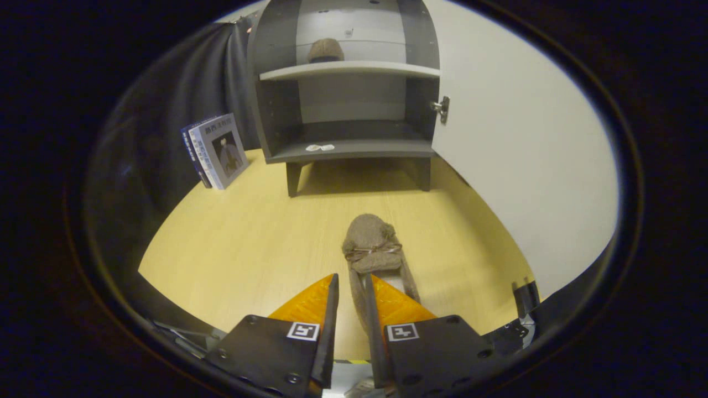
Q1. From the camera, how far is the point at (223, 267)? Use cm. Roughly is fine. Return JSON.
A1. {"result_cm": 25}

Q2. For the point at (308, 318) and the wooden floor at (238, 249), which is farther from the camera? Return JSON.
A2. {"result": "wooden floor at (238, 249)"}

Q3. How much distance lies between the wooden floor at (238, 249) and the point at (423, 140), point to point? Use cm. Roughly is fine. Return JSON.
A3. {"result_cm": 47}

